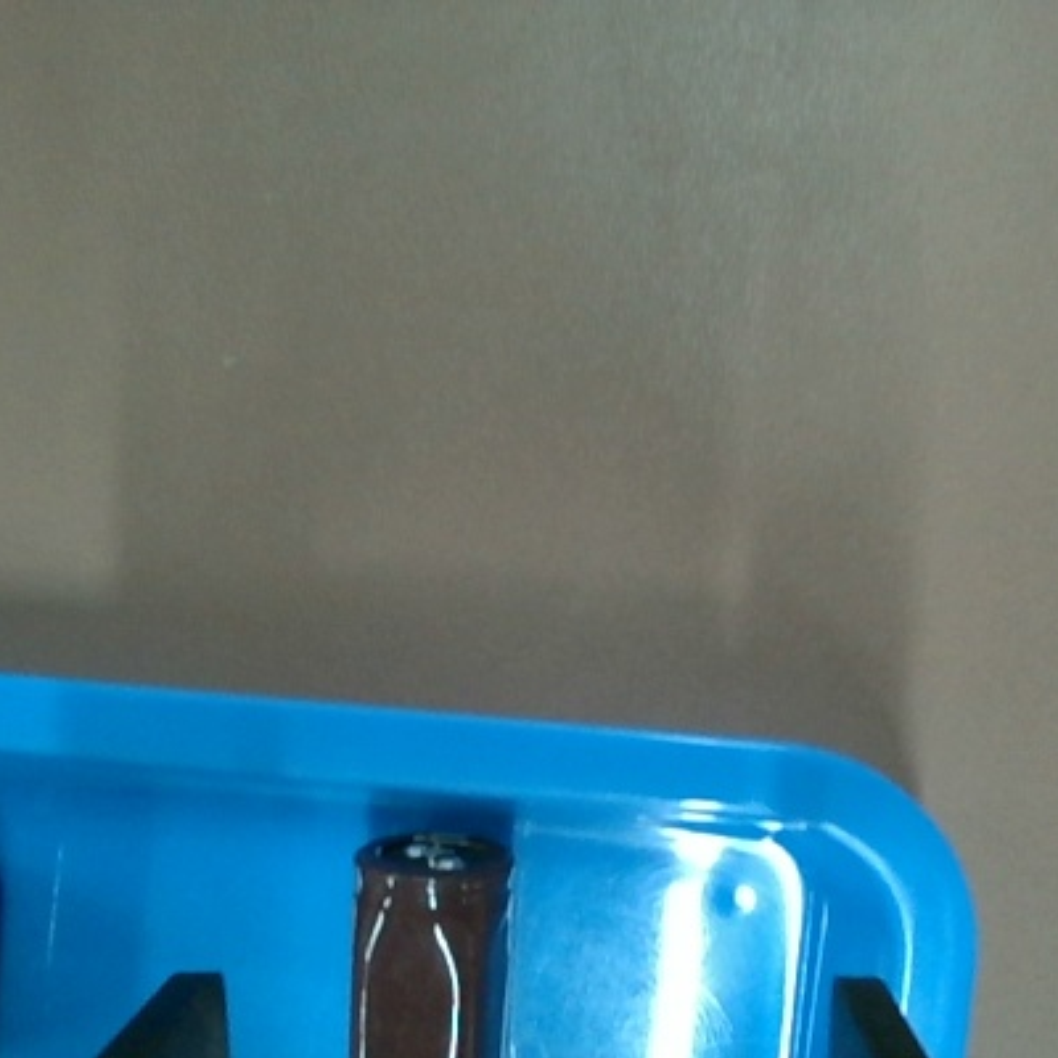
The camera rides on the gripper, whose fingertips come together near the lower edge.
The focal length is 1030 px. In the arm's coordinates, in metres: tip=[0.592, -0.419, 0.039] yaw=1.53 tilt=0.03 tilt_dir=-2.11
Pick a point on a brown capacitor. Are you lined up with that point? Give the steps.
Brown capacitor: pixel (435, 1011)
Spot straight below the gripper: (548, 932)
Error right in the picture ≈ -0.019 m
Error up in the picture ≈ -0.004 m
Picture right, in the arm's axes = (cos(yaw), sin(yaw)) = (cos(1.53), sin(1.53)) = (0.041, 0.999)
Picture up, in the arm's axes = (-sin(yaw), cos(yaw)) = (-0.999, 0.041)
Move = error right × picture right + error up × picture up = -0.019 × (0.041, 0.999) + (-0.004) × (-0.999, 0.041) = (0.003, -0.019) m
New position = tip + move = (0.592, -0.419) + (0.003, -0.019) = (0.595, -0.438) m
Distance to move = √(0.003² + (-0.019)²) = 0.019 m
Lined up (within 0.02 m)? 0.019 < 0.02, so yes
